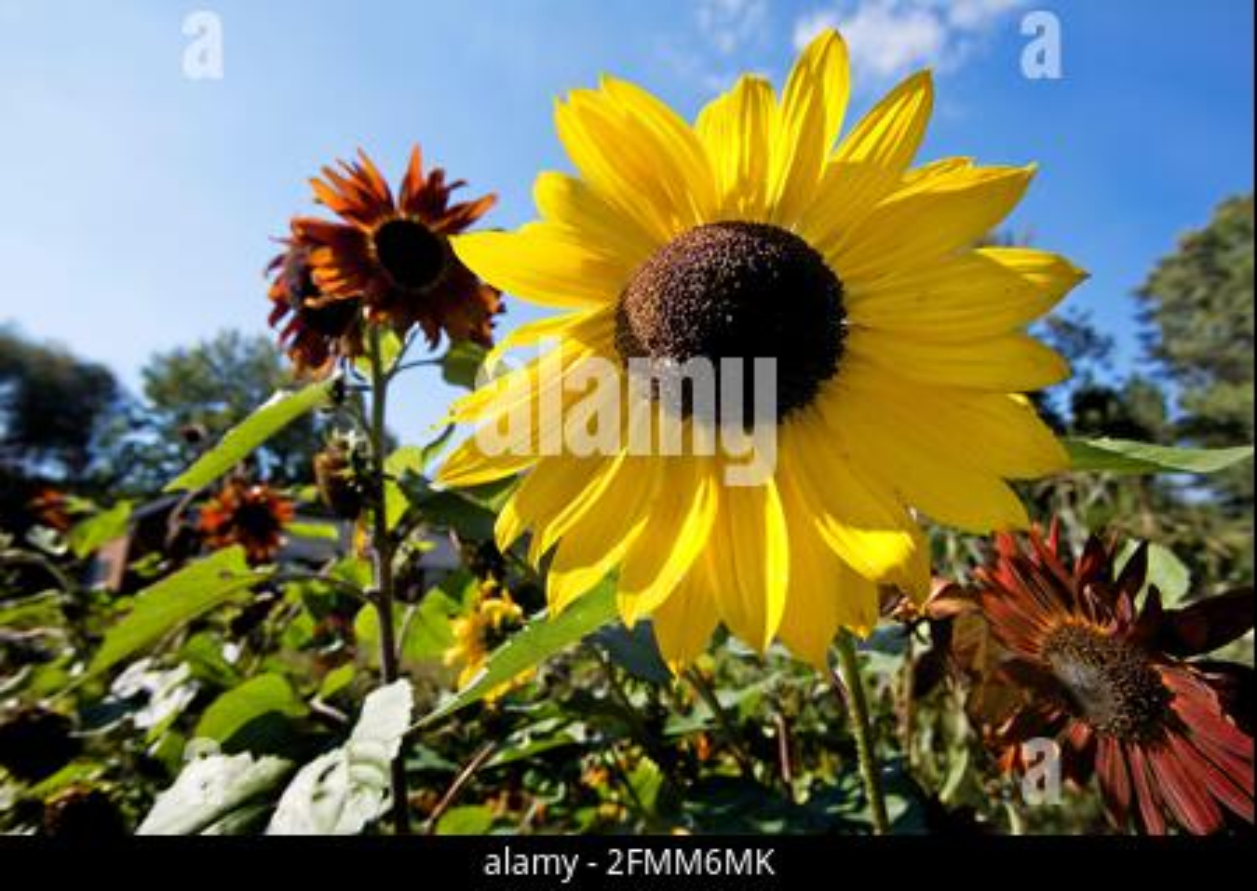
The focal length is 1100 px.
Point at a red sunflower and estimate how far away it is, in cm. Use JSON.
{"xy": [398, 249], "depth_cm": 53.1}
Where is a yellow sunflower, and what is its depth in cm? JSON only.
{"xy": [791, 300], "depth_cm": 31.3}
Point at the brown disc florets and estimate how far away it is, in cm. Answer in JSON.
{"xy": [738, 308], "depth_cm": 30.7}
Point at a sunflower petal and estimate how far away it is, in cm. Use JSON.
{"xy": [965, 294], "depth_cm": 28.7}
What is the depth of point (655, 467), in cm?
31.8
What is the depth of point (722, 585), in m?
0.290
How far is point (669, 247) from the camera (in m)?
0.327
